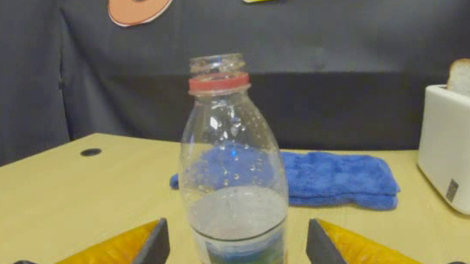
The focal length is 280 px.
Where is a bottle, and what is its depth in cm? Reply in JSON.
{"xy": [232, 171], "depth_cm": 13.5}
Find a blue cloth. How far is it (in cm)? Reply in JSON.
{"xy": [332, 180], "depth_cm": 39.3}
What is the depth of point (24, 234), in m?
0.25
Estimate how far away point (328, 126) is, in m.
0.54
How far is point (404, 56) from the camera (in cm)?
43.5
